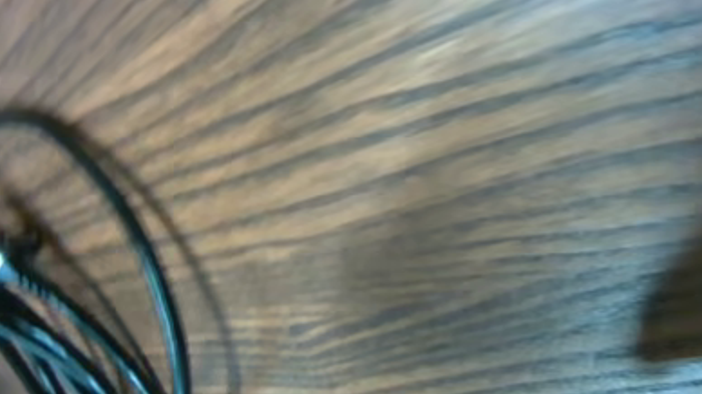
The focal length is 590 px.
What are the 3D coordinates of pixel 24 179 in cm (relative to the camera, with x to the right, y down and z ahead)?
(-9.8, -0.5, 18.5)

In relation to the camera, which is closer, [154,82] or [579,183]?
[579,183]

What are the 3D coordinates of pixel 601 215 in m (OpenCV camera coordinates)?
(0.041, 0.003, 0.093)

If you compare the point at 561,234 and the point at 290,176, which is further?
the point at 290,176

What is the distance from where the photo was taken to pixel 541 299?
0.344ft

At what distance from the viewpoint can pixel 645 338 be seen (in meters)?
0.097

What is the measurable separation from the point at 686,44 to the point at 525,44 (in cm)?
2.2

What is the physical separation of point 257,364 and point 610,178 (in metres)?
0.109

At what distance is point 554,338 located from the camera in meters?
0.107

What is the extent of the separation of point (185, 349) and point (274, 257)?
55 mm

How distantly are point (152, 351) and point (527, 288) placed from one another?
13.0cm

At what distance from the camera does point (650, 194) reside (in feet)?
0.286

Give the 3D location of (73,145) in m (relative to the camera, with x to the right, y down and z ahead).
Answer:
(-0.073, -0.013, 0.162)

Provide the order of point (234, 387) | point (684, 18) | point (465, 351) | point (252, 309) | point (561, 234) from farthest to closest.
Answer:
point (234, 387), point (252, 309), point (465, 351), point (561, 234), point (684, 18)

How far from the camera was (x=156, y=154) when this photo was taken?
0.482 ft

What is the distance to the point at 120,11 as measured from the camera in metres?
0.133

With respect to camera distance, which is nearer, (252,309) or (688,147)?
(688,147)

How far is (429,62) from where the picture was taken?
9.9cm

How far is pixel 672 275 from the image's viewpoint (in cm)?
9.0

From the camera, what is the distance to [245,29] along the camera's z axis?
0.384ft

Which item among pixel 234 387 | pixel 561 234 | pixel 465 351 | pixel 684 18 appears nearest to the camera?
pixel 684 18

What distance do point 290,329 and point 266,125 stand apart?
5.4 centimetres
